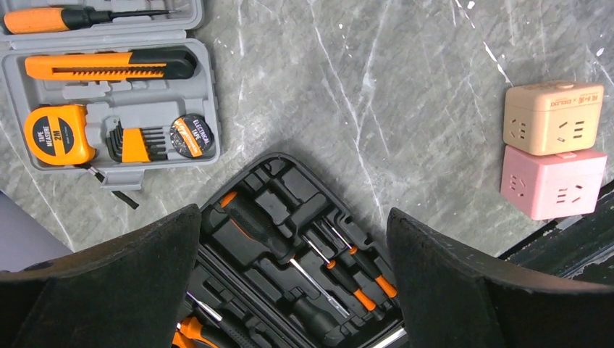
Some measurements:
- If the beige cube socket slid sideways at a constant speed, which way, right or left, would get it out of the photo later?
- left
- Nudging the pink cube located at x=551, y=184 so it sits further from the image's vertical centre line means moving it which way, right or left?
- right
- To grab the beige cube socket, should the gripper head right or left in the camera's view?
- right
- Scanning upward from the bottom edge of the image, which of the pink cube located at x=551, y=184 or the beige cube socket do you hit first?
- the pink cube
